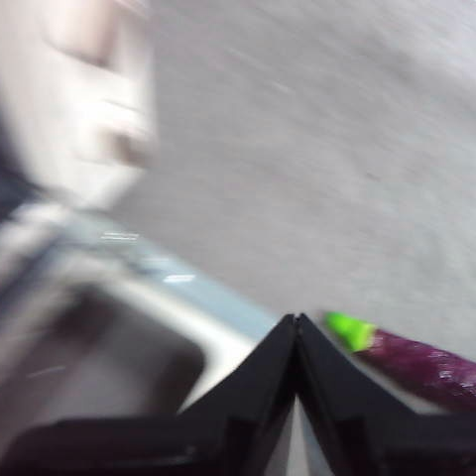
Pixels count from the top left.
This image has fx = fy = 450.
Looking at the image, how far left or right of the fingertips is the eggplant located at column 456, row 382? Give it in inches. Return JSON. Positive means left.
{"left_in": -4.2}
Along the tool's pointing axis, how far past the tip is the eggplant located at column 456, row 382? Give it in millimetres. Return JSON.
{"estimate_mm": 142}
